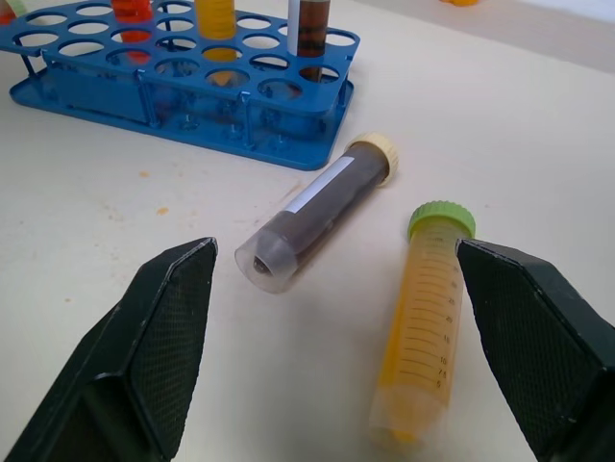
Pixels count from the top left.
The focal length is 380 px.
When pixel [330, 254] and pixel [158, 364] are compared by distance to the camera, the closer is pixel [158, 364].
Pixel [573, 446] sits six centimetres from the camera.
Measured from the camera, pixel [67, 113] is twenty-seven centimetres away.
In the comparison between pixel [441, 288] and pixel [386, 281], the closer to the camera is pixel [441, 288].
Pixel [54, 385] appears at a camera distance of six centimetres.
